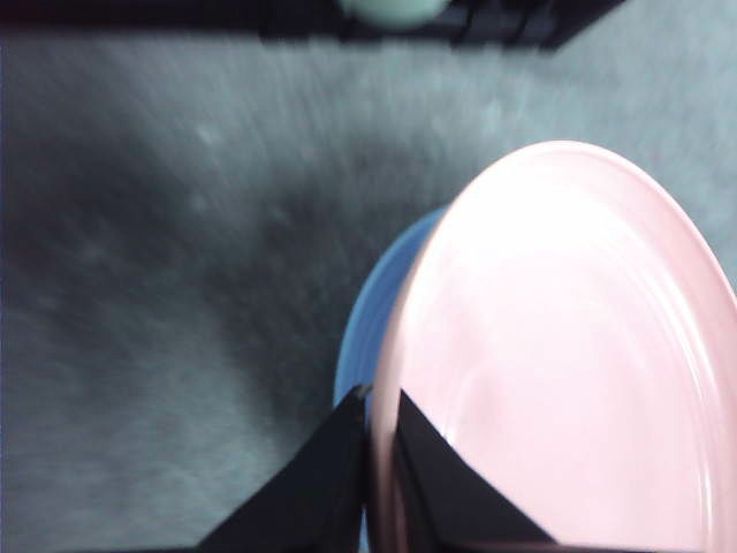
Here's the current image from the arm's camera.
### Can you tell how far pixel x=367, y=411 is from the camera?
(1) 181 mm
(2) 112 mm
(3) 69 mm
2

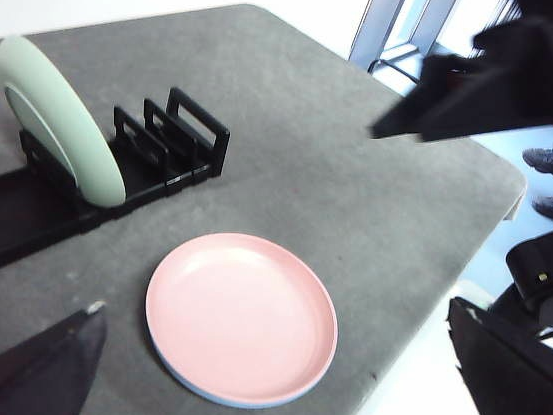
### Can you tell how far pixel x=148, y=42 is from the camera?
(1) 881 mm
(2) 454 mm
1

